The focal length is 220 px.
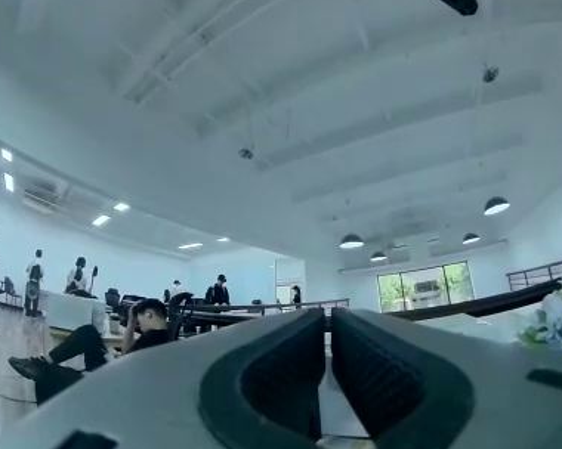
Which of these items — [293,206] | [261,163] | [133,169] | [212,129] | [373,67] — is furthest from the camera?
[293,206]

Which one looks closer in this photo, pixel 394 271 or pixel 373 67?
pixel 373 67

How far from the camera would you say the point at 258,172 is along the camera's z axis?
439.1cm

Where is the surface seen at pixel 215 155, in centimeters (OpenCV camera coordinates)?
(-114.4, -114.4, 367.7)

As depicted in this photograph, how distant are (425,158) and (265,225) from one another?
352.7 centimetres

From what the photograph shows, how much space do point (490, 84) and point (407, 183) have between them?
2.651 m

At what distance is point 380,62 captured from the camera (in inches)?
76.85

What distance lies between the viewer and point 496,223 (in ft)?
15.350

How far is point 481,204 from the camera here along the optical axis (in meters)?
4.418

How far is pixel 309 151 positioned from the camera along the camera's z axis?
3.682m

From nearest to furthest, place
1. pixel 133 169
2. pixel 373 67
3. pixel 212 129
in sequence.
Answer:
pixel 373 67
pixel 133 169
pixel 212 129

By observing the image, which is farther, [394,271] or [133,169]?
[394,271]

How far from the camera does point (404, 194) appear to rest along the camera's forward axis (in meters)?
4.724

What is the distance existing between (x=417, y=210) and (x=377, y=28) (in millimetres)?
4640

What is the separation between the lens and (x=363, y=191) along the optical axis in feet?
15.486

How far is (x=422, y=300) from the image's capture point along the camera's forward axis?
5112mm

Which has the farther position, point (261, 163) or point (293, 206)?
point (293, 206)

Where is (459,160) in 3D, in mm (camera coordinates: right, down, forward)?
(3523, -1223, 3420)

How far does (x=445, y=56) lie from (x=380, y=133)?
1544mm

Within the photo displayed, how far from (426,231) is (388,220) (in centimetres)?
120.7

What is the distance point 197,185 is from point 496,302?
11.886 feet

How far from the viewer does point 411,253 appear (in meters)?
5.407

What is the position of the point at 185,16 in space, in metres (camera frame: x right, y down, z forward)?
(-1.013, -1.913, 1.557)
